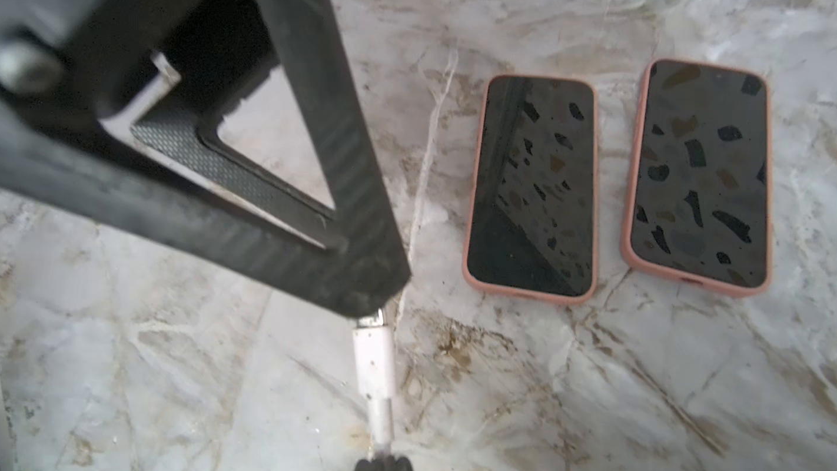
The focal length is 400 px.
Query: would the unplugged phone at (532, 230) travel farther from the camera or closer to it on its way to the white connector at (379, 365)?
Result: closer
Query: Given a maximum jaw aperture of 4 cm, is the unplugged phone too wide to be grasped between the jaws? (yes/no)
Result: yes
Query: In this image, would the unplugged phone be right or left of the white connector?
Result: right
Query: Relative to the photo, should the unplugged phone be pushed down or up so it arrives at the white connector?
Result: down
